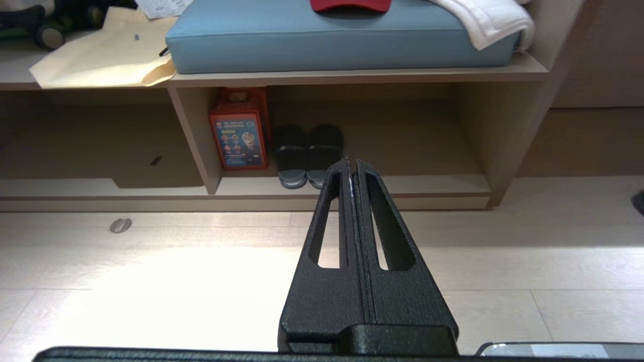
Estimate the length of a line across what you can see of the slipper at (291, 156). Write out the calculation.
Physical size ~ 9.5 cm
Edges: (275, 158), (306, 155)
Size in pixels = sqrt((306 - 275)**2 + (158 - 155)**2) = 31 px
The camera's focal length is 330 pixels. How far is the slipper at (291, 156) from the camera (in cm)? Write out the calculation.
Depth = focal length * physical size / size in pixels = 330 * 9.5 / 31 = 101.1 cm
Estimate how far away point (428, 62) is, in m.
0.678
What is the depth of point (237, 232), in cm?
92.6
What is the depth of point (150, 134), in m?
1.139
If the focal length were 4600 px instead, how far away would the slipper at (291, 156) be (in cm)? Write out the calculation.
Depth = focal length * physical size / size in pixels = 4600 * 9.5 / 31 = 1409.7 cm
